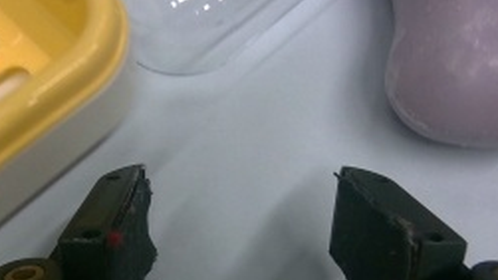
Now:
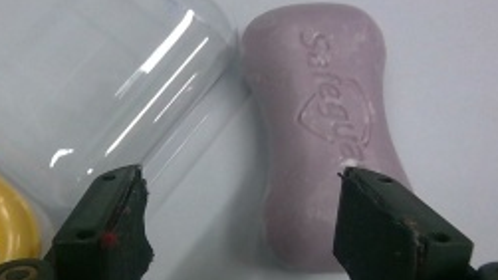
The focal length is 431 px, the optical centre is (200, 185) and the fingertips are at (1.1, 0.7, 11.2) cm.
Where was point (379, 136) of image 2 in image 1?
out of view
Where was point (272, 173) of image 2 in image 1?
[407, 17]
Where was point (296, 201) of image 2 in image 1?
[445, 32]
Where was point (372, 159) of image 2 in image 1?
out of view
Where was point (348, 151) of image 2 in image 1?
out of view
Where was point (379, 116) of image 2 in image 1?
out of view
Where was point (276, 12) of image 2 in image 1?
out of view
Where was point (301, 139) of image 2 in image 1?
out of view
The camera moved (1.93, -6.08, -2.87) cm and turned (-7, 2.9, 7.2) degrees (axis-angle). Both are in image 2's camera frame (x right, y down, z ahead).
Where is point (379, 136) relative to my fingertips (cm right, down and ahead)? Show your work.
Same point in image 1: out of view, so can't triangulate
Depth ≈ 13.2 cm
Right of the camera = (x - centre x) · depth / focal length = (379 - 200) · 13.2 / 431 = 5.5 cm
Down from the camera = (y - centre y) · depth / focal length = (136 - 185) · 13.2 / 431 = -1.5 cm
Offset = (right, down, depth) - fingertips = (5.5, -1.5, 13.2) - (1.1, 0.7, 11.2) = (4.4, -2.2, 2.0) cm
If I closed now, would that point be between the fingertips? no
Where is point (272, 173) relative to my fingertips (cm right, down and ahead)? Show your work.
Same point in image 1: (407, 17)
Lens distortion: small
Without the rotation = (407, 17) rotated by (7, -2.9, -7.2) degrees = (366, -67)
Disparity in y = -67 - 173 = -240 px
Pixels from centre = -67 - 185 = -252 px
Depth = (focal length · move down - pixels from centre · move ahead) / disparity = (431 · (-6.08) - (-252) · (-2.87)) / (-240) = (-2620.48 - 723.24) / (-240) = -3343.72 / (-240) = 13.9 cm
Right of the camera = (x - centre x) · depth / focal length = (272 - 200) · 13.9 / 431 = 2.3 cm
Down from the camera = (y - centre y) · depth / focal length = (173 - 185) · 13.9 / 431 = -0.4 cm
Offset = (right, down, depth) - fingertips = (2.3, -0.4, 13.9) - (1.1, 0.7, 11.2) = (1.2, -1.1, 2.7) cm
If I closed now, would that point be between the fingertips? no
